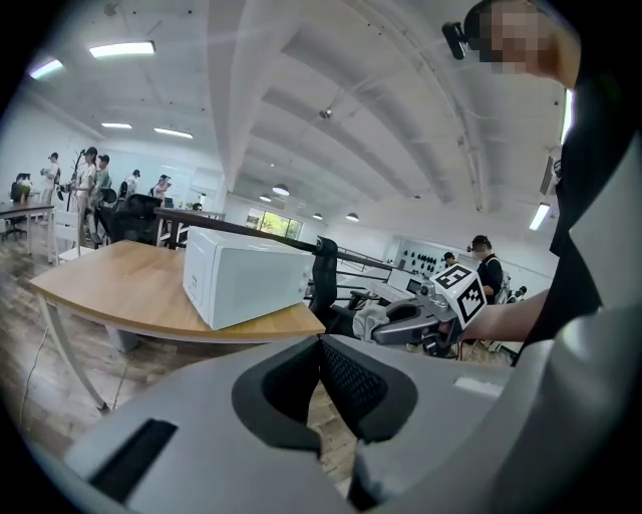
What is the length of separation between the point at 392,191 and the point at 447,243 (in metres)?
2.641

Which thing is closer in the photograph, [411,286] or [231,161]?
[411,286]

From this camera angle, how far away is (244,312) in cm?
44.4

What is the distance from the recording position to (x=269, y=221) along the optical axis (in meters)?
5.520

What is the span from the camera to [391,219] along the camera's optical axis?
5.448 meters

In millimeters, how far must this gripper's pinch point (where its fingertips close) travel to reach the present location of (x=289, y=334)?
484

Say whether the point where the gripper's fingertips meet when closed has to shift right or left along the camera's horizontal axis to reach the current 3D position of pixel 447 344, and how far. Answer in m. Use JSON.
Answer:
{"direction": "right", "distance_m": 0.204}

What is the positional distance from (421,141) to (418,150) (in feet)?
1.016

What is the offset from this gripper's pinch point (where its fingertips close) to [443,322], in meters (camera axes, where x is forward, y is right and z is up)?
(0.067, 0.173, -0.040)

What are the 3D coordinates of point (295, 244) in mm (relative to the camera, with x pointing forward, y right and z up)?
(1302, -215, 128)

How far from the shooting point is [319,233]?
6.117 m

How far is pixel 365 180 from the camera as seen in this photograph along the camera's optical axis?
466.8 cm

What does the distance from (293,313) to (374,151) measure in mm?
4135

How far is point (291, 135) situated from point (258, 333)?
424.5cm

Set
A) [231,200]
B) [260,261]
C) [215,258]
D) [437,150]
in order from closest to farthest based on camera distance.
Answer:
[215,258] → [260,261] → [437,150] → [231,200]

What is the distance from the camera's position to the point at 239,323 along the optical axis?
447 mm

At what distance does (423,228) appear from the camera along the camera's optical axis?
475.9 centimetres

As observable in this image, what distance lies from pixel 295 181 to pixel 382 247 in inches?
168.63

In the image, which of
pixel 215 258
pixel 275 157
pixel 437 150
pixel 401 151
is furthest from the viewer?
pixel 275 157

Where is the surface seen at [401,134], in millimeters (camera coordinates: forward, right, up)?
(2343, 1650, 2538)

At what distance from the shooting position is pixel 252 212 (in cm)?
534.8

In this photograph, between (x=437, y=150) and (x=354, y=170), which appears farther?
(x=354, y=170)

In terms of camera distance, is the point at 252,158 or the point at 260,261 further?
the point at 252,158

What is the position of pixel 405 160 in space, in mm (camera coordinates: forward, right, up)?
(3113, 2138, 2480)

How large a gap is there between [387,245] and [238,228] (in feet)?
19.207

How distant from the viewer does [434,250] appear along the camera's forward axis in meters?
5.241

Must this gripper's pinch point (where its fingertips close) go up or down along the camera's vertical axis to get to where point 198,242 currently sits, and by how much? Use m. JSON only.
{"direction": "up", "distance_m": 0.106}
